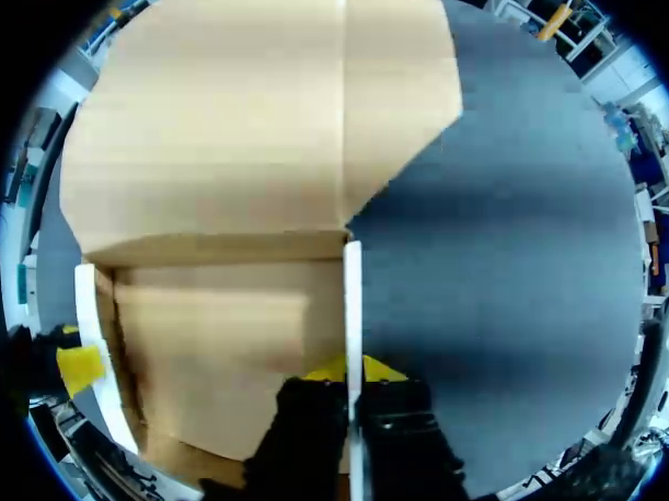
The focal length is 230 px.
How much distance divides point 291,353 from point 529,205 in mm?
177

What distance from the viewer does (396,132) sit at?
122mm

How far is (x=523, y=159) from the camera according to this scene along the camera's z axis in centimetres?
11.7

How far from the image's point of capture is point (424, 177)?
0.386ft

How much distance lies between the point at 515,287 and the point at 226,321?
171 millimetres

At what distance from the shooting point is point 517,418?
9.3 cm

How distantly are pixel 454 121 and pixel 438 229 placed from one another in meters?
0.081

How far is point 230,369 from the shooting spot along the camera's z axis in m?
0.110

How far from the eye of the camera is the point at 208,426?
106 mm

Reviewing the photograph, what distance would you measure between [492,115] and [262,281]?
0.651ft

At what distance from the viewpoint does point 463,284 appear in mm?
109

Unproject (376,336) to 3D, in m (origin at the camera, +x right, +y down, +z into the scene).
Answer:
(0.020, 0.043, 0.107)

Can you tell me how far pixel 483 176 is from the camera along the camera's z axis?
116 millimetres

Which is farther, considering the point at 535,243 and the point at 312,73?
the point at 312,73

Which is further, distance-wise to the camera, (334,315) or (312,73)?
(312,73)

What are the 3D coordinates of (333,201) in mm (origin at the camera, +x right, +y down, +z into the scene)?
(-1, -25, 118)

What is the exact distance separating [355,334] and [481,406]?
11.1 cm

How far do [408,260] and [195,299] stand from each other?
0.123 m

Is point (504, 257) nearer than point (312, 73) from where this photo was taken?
Yes

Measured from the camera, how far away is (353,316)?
0.077m

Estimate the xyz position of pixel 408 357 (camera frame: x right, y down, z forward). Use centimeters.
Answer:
(3.8, 5.5, 10.5)
